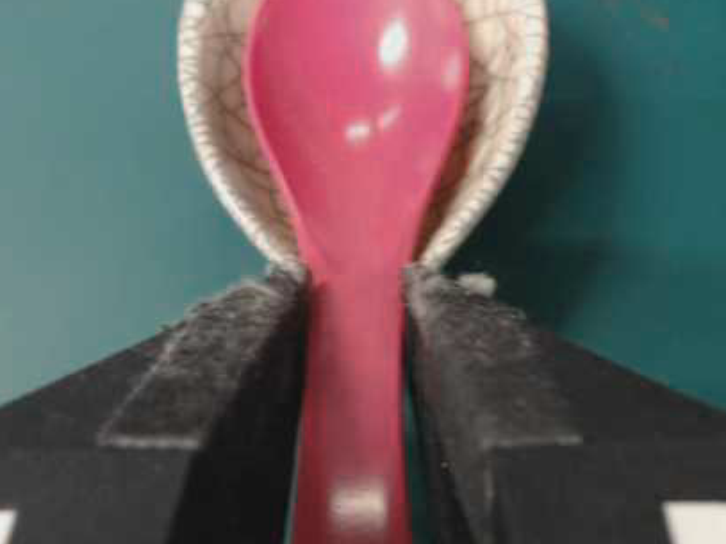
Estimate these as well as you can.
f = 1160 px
The spot at <241, 318> is how far from the camera? Answer in a sentence. -> The depth is 13.1 cm.
Work out how far the spot at <284, 482> is from the camera's viewpoint. Tell me briefly. -> Somewhere near 14.4 cm.
Where in the image do you see a spoon, and how far from the camera (in cm)? -> <355, 120>, 19.1 cm
